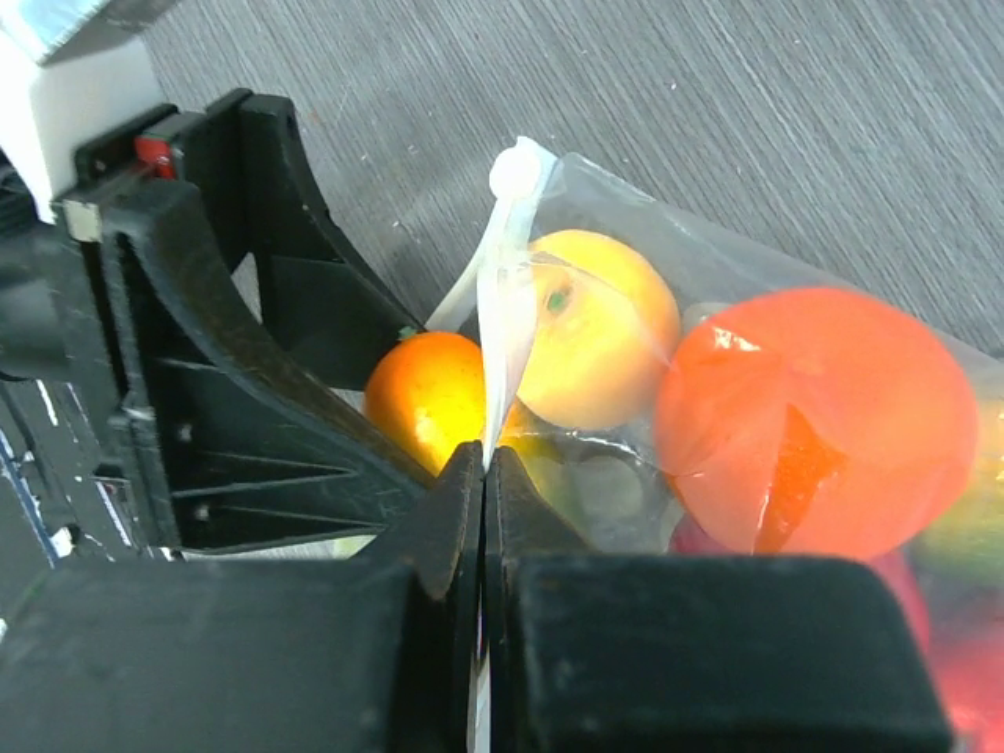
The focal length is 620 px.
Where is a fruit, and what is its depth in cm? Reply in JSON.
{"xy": [607, 314], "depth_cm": 18.4}
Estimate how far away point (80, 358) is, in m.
0.151
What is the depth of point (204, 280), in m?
0.136
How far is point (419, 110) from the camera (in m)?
0.275
